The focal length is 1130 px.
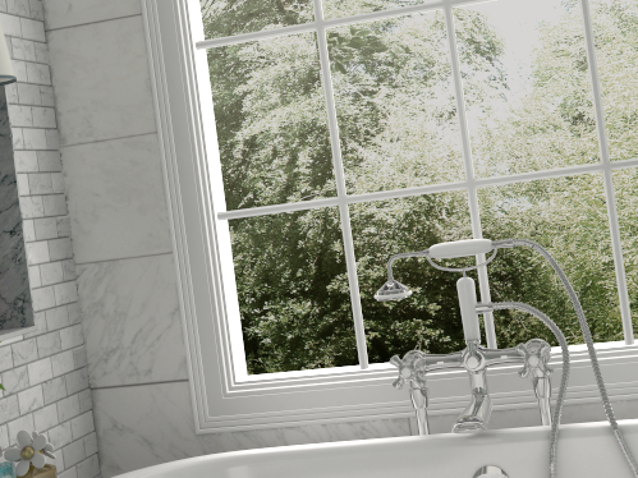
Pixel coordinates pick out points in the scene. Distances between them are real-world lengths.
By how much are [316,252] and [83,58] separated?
525 centimetres

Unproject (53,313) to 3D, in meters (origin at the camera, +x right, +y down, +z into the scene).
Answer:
(-0.78, 0.22, 3.38)

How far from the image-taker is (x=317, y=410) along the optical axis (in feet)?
11.0

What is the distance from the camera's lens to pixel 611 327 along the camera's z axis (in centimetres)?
808

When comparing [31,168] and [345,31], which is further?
[345,31]

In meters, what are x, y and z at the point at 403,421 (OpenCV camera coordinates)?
(0.24, 0.52, 3.29)

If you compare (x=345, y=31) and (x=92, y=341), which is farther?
(x=345, y=31)

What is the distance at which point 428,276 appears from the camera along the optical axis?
27.6 feet

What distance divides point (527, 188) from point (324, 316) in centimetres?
182

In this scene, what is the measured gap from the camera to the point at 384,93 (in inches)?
331

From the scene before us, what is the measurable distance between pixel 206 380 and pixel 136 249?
1.47 ft

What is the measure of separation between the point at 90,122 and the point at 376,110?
5.11m

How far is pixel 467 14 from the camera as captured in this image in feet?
26.9

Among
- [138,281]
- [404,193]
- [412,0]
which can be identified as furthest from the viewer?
[412,0]

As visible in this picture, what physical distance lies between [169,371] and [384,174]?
16.9ft

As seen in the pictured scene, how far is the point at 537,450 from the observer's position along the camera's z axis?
114 inches

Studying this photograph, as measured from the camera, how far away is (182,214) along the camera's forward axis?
342 centimetres

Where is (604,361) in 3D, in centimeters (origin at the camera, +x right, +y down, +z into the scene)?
(78, 34, 312)

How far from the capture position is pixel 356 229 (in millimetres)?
8542

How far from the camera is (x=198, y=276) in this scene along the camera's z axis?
3.42m

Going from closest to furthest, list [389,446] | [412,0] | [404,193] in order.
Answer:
[389,446] < [404,193] < [412,0]

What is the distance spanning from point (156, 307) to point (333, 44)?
5327 mm

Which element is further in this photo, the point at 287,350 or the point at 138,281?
the point at 287,350
